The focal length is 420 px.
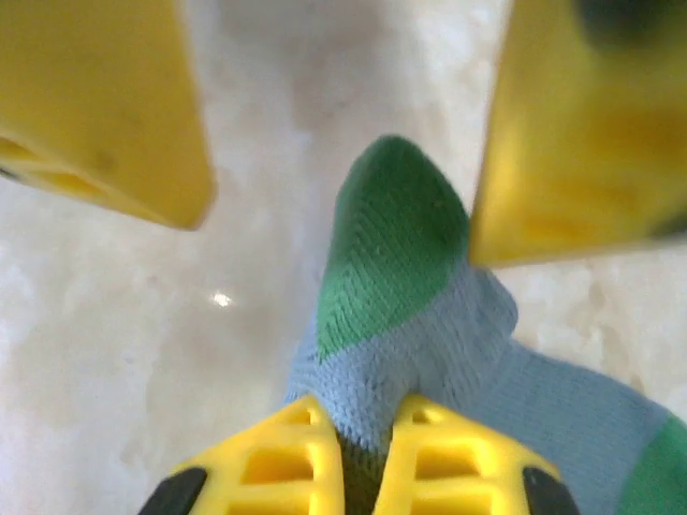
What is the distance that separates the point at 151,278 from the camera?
11.2cm

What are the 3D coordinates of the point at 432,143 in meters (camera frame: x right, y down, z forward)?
(0.030, -0.041, 0.144)

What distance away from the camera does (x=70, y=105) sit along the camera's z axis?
0.203 ft

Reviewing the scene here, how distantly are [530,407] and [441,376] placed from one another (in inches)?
1.89

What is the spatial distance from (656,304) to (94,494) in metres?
0.192

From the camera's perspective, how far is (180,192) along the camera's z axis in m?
0.094

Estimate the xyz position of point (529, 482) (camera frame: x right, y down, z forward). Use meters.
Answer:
(0.027, 0.032, 0.060)

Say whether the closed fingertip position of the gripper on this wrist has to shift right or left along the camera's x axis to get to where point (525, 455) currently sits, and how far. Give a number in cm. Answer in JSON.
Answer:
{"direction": "right", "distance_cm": 2.9}

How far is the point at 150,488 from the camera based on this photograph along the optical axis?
10.4 centimetres

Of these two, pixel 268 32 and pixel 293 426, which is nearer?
pixel 293 426

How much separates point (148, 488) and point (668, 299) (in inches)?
7.37

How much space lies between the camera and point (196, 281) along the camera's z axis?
0.379 ft

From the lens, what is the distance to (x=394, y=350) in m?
0.081

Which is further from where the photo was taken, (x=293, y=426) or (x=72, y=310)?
(x=72, y=310)

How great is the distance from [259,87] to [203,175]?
4.6 centimetres

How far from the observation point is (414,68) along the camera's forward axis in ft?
0.485

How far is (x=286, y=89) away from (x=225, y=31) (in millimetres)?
26

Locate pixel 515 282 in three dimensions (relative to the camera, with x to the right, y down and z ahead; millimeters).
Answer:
(58, 7, 143)

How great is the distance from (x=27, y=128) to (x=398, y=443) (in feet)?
0.238

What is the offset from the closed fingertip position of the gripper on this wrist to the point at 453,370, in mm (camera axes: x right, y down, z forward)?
(24, -10, 3)

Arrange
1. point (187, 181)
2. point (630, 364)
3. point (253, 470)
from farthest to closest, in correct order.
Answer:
point (630, 364), point (187, 181), point (253, 470)

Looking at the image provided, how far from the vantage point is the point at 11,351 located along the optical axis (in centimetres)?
10.1

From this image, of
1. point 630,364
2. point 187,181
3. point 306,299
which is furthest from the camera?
point 630,364

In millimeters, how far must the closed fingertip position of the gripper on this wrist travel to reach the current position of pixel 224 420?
37

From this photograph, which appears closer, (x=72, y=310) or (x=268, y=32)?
(x=72, y=310)

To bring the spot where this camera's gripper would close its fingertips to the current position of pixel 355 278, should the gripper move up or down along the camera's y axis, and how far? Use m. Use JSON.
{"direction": "up", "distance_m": 0.032}

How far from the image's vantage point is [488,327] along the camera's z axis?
0.345ft
